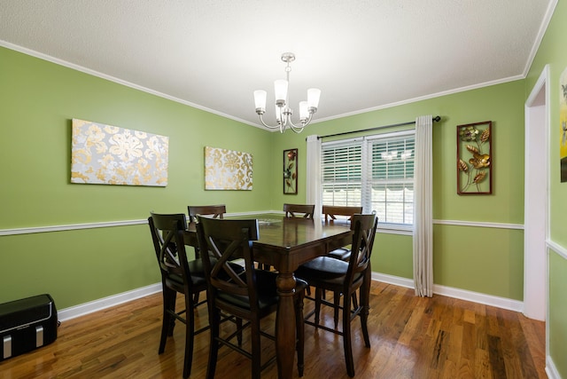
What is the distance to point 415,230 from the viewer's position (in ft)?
9.95

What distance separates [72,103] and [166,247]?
179 centimetres

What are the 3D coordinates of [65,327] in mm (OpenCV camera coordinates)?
(-1895, 1199, 2201)

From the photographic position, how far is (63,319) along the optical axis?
7.55ft

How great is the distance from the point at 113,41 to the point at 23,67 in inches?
33.5

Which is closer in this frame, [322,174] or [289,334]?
[289,334]

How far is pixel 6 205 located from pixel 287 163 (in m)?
3.37

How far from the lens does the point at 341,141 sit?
12.6 feet

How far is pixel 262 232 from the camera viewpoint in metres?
1.89

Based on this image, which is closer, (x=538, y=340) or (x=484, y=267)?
(x=538, y=340)

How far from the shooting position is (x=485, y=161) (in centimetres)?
271

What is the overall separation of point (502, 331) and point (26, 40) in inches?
181

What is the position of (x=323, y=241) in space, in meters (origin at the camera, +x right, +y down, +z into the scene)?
(0.26, 0.34, 1.64)

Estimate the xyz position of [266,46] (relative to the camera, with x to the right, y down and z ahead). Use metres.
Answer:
(-0.14, -1.17, 2.08)

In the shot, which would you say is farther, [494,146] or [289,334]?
[494,146]

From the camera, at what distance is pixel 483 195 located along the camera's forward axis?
9.06 feet

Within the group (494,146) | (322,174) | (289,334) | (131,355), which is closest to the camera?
(289,334)

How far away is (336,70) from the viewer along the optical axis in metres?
2.47

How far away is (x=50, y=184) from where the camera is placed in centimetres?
227

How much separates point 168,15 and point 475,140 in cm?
314

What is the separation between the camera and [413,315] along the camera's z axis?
2.46 meters

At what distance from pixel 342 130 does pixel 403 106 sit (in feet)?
2.90

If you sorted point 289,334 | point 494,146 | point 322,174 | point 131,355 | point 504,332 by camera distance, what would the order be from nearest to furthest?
1. point 289,334
2. point 131,355
3. point 504,332
4. point 494,146
5. point 322,174
